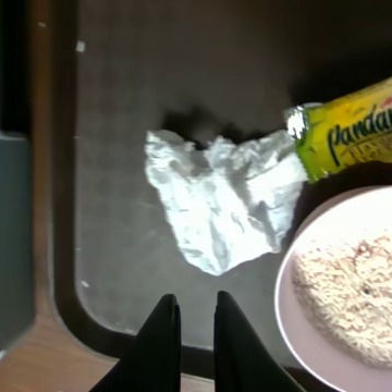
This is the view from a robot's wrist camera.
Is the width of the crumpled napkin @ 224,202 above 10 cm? no
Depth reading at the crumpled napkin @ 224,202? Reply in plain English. The range from the camera to the crumpled napkin @ 224,202 is 19.8 cm.
